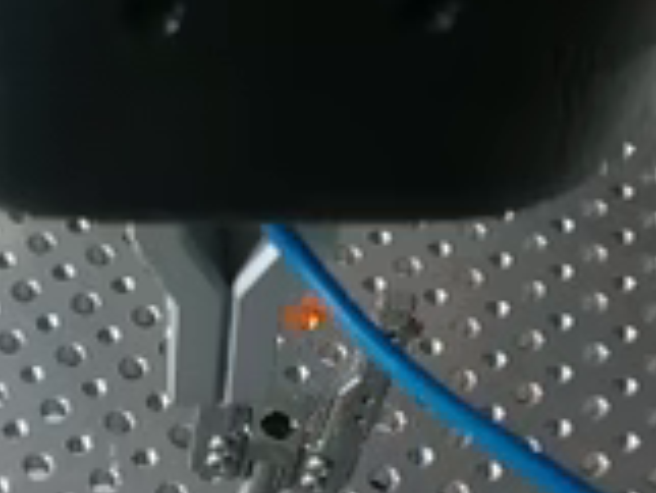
Q1. I need to know which of the surface at 507,266 and the surface at 173,421 is farther from the camera.
A1. The surface at 507,266, it's more distant.

Q2. Distance of the surface at 173,421 relative to the surface at 556,275?
A2. I'd say 5.5 inches.

Q3. So how far is the surface at 303,352 from the small metal fork clip at 291,433?
A3. It comes to 6.1 inches.

Q4. If you measured straight from the surface at 83,270 to the surface at 507,266 with a ruler, what would you get?
A4. The distance is about 5.5 inches.

Q5. From this vantage point, how far off is the small metal fork clip at 291,433?
A5. 9.3 inches or so.

Q6. camera to the surface at 83,270 distance pls
A6. Approximately 15.6 inches.

Q7. Guess how far the surface at 576,429 is from the lens.
A7. The depth is 15.4 inches.

